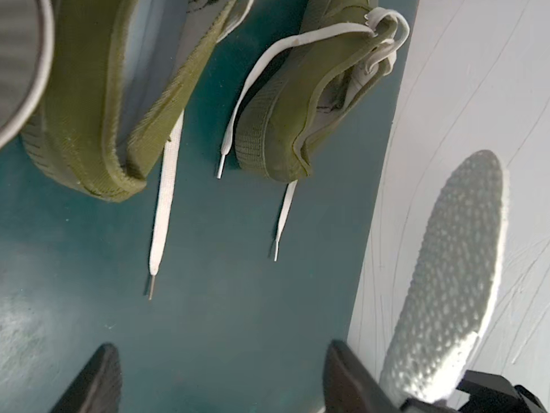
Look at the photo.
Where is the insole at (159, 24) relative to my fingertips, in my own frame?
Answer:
39 mm left; 48 mm up; 189 mm forward
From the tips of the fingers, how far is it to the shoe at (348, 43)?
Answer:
282 mm
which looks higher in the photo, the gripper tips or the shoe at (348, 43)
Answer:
the shoe at (348, 43)
